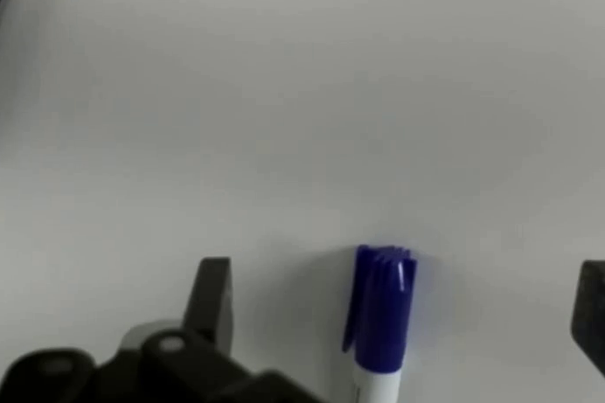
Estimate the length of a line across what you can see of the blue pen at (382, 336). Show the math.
Real size ≈ 2.0 cm
Opposite edges: (346, 332), (406, 340)
Size in the image = sqrt((406 - 346)^2 + (340 - 332)^2) = 61 px
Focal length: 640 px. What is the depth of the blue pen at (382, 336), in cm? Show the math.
Depth = focal length * real size / size in the image = 640 * 2.0 / 61 = 21.0 cm
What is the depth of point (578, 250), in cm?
19.8
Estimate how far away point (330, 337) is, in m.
0.217
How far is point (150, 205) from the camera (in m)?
0.210
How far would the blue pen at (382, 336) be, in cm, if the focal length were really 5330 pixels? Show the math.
Depth = focal length * real size / size in the image = 5330 * 2.0 / 61 = 174.8 cm
